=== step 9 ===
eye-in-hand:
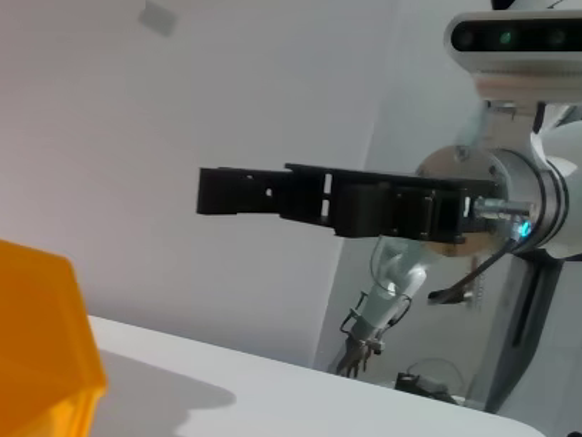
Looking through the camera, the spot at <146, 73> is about 0.766 m away.
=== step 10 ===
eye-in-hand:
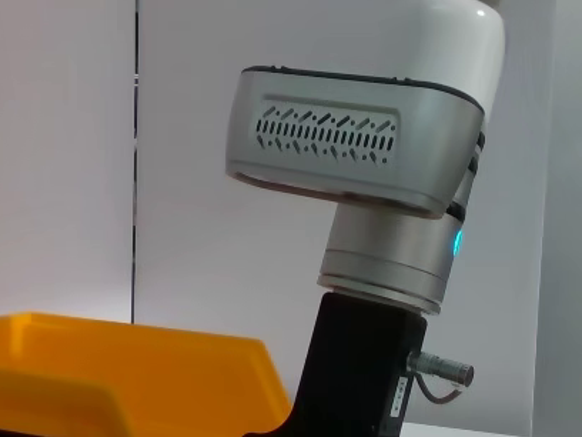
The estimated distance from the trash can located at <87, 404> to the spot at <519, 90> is 0.538 m.
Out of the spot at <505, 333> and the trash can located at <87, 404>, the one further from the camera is the spot at <505, 333>.
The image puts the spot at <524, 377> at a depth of 0.796 m.
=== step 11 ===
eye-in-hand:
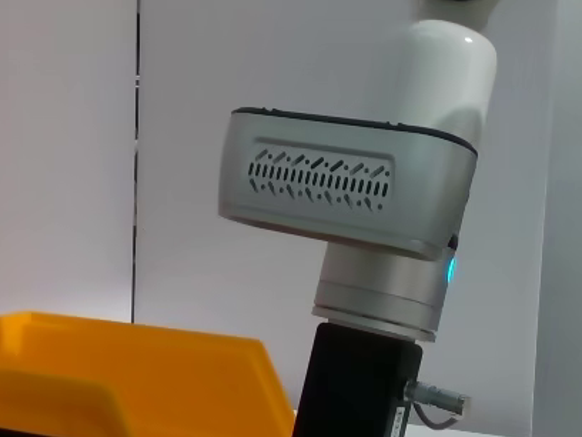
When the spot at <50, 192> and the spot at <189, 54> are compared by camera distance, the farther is the spot at <189, 54>.
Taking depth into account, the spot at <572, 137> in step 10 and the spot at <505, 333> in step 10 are 1.950 m apart.
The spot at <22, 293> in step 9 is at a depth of 0.447 m.
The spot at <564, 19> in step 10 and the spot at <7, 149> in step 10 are 2.213 m apart.
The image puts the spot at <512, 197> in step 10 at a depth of 0.797 m.
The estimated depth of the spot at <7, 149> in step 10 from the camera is 0.692 m.
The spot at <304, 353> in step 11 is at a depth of 0.844 m.
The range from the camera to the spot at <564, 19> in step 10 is 2.581 m.
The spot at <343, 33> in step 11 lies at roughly 0.830 m from the camera.
